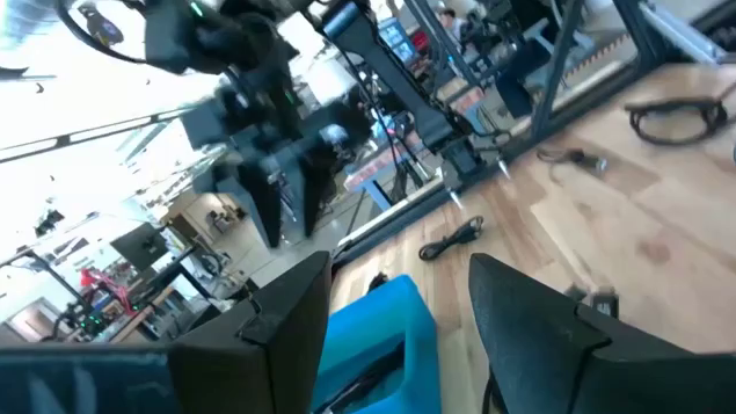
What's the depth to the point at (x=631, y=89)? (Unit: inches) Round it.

around 25 inches

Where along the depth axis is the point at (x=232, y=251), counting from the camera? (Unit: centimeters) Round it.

around 510 centimeters

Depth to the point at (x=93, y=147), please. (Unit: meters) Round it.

around 4.14 meters

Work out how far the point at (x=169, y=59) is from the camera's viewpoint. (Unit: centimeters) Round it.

around 29 centimeters

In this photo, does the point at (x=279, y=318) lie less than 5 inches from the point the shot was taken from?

yes

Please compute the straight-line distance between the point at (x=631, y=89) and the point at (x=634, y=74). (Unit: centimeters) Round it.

around 3 centimeters

